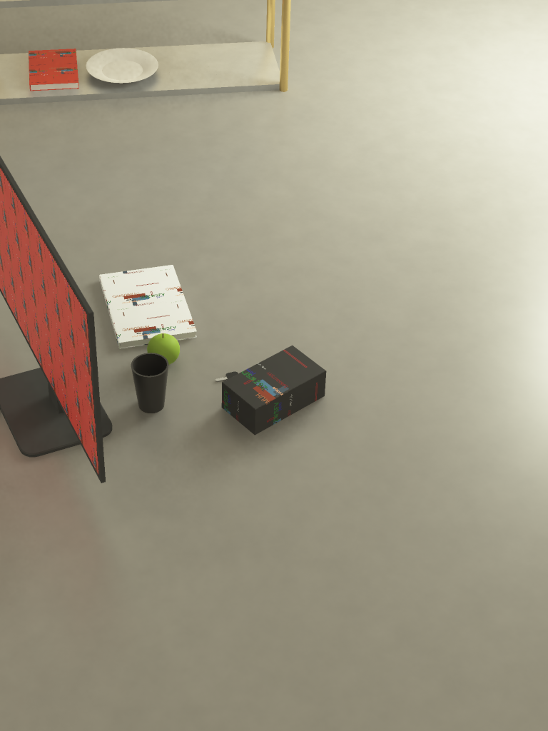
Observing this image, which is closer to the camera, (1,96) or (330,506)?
(330,506)

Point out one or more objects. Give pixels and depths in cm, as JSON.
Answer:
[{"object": "monitor", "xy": [54, 338], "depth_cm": 236.6}, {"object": "book", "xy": [146, 305], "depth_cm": 279.0}]

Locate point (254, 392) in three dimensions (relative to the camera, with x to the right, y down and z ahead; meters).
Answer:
(-0.035, 0.049, 2.530)

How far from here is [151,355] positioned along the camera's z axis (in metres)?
2.56

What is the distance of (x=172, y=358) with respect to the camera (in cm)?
265.0

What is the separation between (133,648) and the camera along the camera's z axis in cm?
216.9

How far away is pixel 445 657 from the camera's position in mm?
2171

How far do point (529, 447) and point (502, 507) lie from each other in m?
0.16

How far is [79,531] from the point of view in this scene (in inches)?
92.52

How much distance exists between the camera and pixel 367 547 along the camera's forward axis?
7.677ft

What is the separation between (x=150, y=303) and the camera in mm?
2797

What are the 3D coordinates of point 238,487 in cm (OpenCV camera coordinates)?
(-6.1, 21.0, 243.7)

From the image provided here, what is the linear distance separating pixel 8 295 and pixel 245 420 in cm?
51.2

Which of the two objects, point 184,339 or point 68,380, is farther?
point 184,339

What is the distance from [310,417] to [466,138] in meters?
1.05

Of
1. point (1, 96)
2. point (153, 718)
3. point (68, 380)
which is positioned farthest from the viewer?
point (1, 96)

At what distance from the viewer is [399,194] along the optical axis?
10.311 ft

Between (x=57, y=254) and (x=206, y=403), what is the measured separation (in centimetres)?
50.5
